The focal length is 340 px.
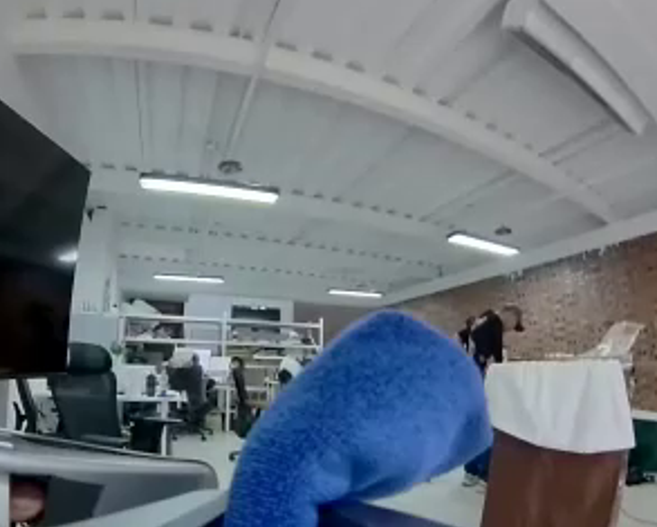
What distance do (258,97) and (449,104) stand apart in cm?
135.1

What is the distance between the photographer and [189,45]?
170.3 centimetres

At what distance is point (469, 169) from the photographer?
3.175m

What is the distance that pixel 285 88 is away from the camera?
2272 millimetres

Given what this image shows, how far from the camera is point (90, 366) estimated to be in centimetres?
147.6

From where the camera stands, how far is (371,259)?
16.542ft

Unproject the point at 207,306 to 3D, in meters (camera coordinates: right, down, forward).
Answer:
(-1.720, 0.579, 4.602)

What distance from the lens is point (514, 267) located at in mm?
4584

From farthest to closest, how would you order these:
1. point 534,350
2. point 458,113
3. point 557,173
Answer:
point 534,350 → point 557,173 → point 458,113

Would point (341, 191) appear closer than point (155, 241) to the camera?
Yes

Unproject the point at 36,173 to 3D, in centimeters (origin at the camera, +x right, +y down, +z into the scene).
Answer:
(-79.9, -29.3, 75.5)

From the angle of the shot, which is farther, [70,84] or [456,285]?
[456,285]

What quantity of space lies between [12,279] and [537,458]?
4.981ft

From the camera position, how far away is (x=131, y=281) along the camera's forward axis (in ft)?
13.957

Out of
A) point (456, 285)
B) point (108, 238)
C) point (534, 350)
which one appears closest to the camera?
point (108, 238)

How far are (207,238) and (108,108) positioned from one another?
8.023 feet

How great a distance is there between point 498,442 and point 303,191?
3.082 m

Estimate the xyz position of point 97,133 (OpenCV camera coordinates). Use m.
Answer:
(-1.849, -1.163, 2.408)

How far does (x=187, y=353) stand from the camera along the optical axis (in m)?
3.975

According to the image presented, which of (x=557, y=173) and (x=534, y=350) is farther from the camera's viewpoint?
(x=534, y=350)

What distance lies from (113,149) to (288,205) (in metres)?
1.807

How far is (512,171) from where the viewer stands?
3151 mm

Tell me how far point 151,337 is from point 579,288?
18.222ft
